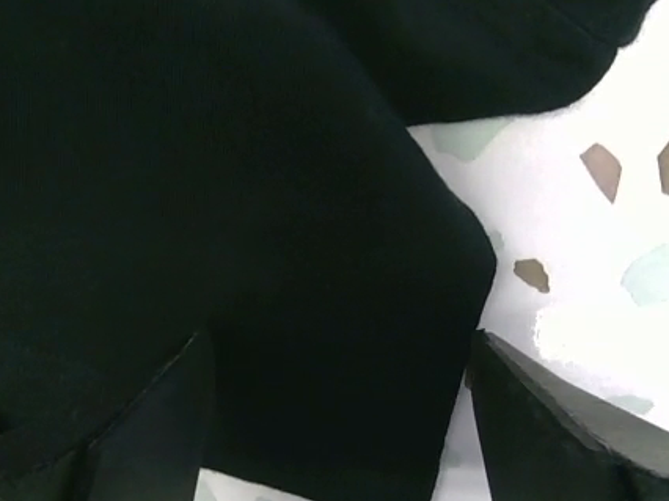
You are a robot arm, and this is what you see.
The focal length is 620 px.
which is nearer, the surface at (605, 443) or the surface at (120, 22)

surface at (605, 443)

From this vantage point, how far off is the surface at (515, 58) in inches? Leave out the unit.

5.3

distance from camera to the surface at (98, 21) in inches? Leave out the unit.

5.3

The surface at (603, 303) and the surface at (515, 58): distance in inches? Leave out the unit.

2.4

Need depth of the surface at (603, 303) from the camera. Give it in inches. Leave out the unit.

5.7

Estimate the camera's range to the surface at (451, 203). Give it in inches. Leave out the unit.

5.5

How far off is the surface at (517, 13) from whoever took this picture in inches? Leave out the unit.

5.2

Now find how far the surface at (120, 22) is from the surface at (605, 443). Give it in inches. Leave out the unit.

4.8

